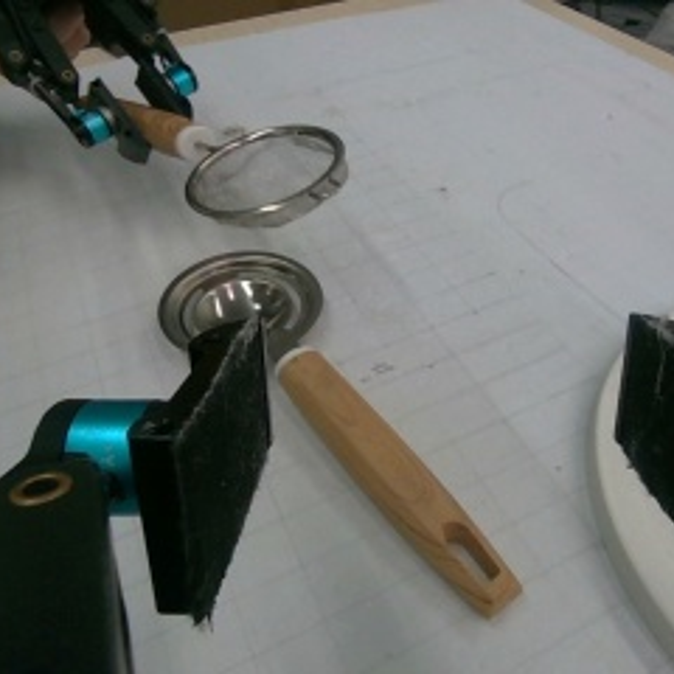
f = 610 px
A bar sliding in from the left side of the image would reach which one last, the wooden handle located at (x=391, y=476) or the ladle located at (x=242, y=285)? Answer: the wooden handle
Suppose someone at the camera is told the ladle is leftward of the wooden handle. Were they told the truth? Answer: yes
